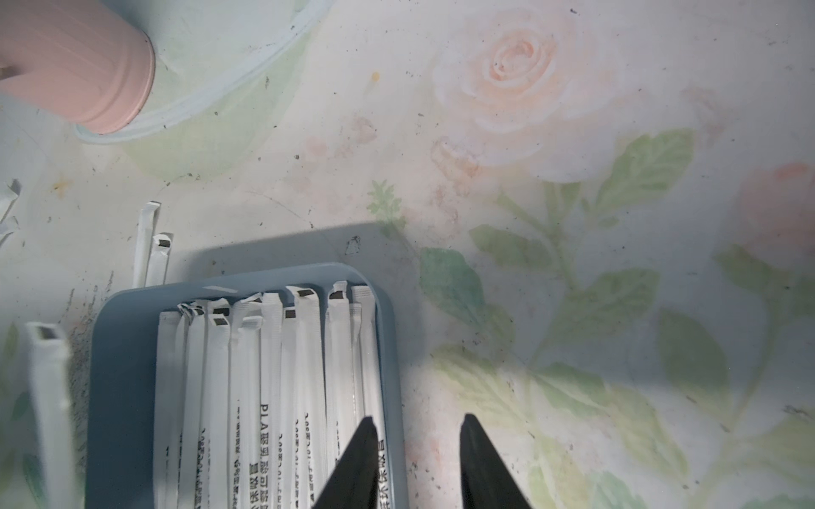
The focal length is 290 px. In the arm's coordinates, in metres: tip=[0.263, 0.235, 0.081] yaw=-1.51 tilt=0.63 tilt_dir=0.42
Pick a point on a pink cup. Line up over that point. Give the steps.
Pink cup: at (77, 60)
Going straight down, the gripper lands at: (444, 373)
Gap right in the picture ≈ -0.250 m
Gap up in the picture ≈ 0.193 m
Picture right, in the arm's axes = (cos(yaw), sin(yaw)) = (cos(-1.51), sin(-1.51)) = (0.061, -0.998)
Picture up, in the arm's axes = (-sin(yaw), cos(yaw)) = (0.998, 0.061)
Move = gap right * picture right + gap up * picture up = -0.250 * (0.061, -0.998) + 0.193 * (0.998, 0.061) = (0.177, 0.261) m
New position = tip + move = (0.263, 0.235) + (0.177, 0.261) = (0.440, 0.496) m
Distance to move = sqrt(0.177^2 + 0.261^2) = 0.315 m
Lined up to begin with (within 0.02 m)? 0.315 >= 0.02, so no
